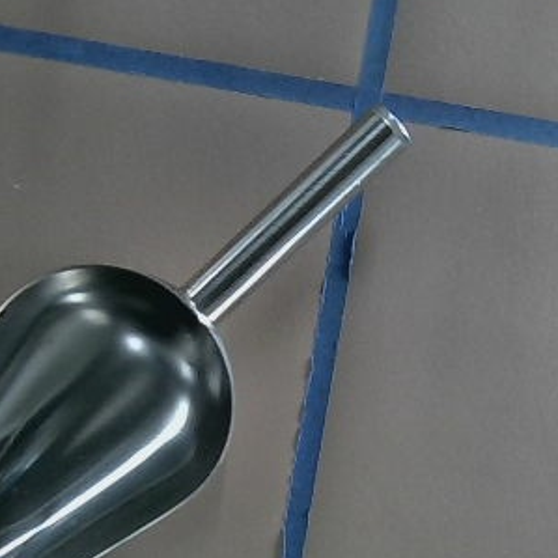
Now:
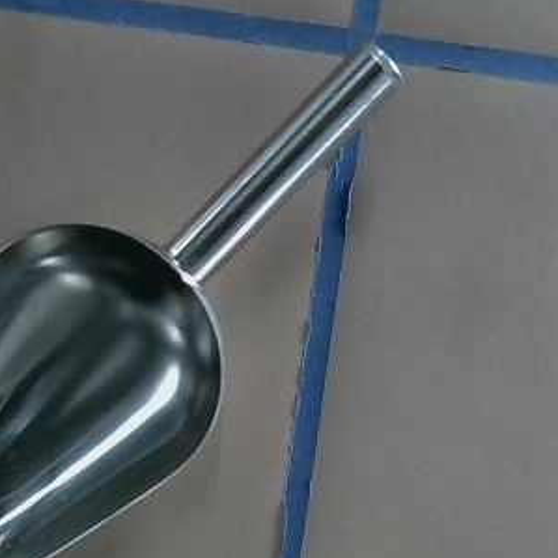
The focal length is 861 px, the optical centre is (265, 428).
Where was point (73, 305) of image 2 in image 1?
[91, 340]
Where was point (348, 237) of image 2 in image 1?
[350, 282]
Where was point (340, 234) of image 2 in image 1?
[343, 278]
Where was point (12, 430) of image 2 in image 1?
[26, 458]
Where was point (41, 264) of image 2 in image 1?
[63, 300]
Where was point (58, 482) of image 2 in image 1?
[69, 509]
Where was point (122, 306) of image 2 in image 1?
[138, 343]
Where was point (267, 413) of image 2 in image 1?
[270, 446]
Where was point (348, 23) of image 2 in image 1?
[355, 82]
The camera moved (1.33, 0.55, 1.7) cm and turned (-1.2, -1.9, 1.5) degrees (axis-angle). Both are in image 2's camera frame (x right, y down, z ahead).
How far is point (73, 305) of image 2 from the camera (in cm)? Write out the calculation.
In image 1: (91, 340)
Lens distortion: small
Without the rotation = (91, 340) rotated by (1.2, 1.9, -1.5) degrees = (118, 327)
Shift in x = 118 − 73 = 45 px
Pixels from centre = 118 − 265 = -147 px
Depth = (focal length × move right − pixels from centre × move ahead) / shift = (861 × 1.33 − (-147) × 1.7) / 45 = (1145.13 − (-249.9)) / 45 = 1395.03 / 45 = 31.0 cm
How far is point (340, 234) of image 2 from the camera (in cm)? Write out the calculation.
In image 1: (343, 278)
Lens distortion: small
Without the rotation = (343, 278) rotated by (1.2, 1.9, -1.5) degrees = (368, 256)
Shift in x = 368 − 340 = 28 px
Pixels from centre = 368 − 265 = 103 px
Depth = (focal length × move right − pixels from centre × move ahead) / shift = (861 × 1.33 − 103 × 1.7) / 28 = (1145.13 − 175.1) / 28 = 970.03 / 28 = 34.6 cm
